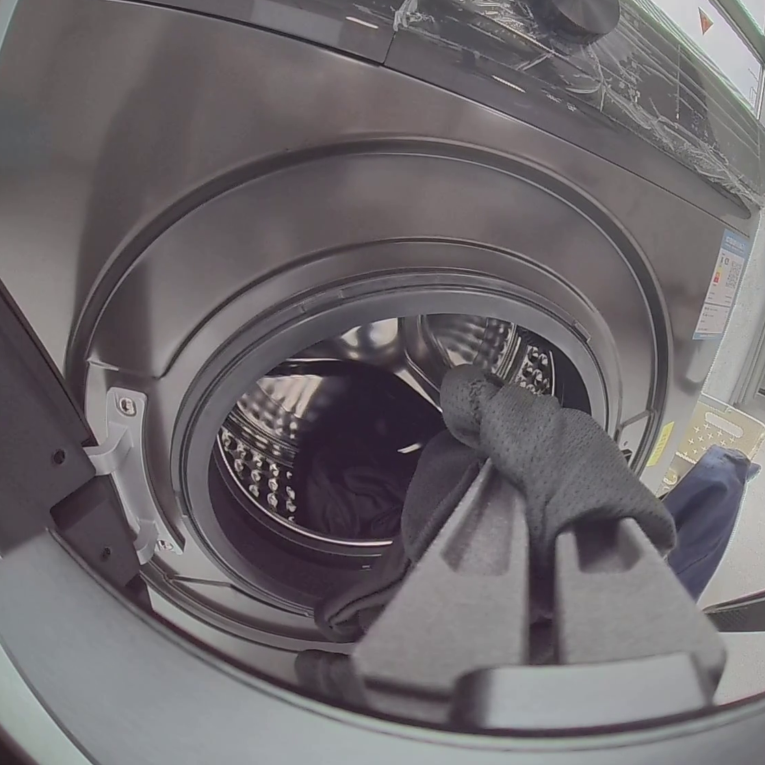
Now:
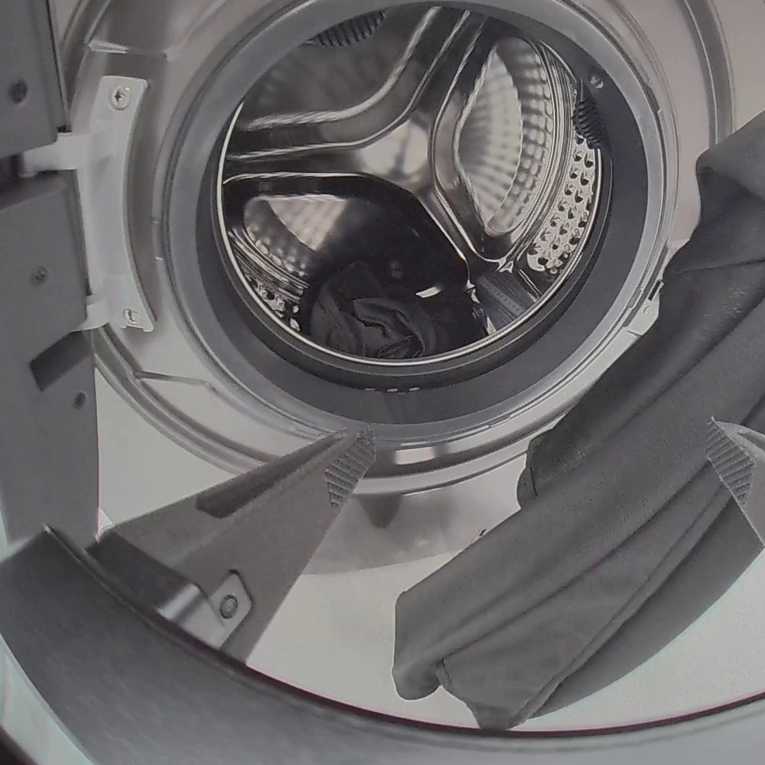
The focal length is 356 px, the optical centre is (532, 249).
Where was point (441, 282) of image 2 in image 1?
[424, 436]
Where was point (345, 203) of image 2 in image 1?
[326, 379]
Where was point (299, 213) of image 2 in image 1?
[284, 390]
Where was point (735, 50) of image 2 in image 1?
[656, 256]
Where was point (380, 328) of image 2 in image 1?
[370, 497]
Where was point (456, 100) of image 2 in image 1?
hidden
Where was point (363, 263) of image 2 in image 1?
[348, 429]
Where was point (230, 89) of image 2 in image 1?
[217, 408]
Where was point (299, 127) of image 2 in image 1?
hidden
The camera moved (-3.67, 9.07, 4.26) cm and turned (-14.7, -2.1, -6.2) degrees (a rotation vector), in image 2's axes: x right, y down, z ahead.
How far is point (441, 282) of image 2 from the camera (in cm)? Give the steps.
In image 1: (424, 436)
Lens distortion: too large to triangulate
Depth by eye ≈ 54.2 cm
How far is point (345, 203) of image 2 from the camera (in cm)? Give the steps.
In image 1: (326, 379)
Lens distortion: too large to triangulate
Depth by eye ≈ 42.6 cm
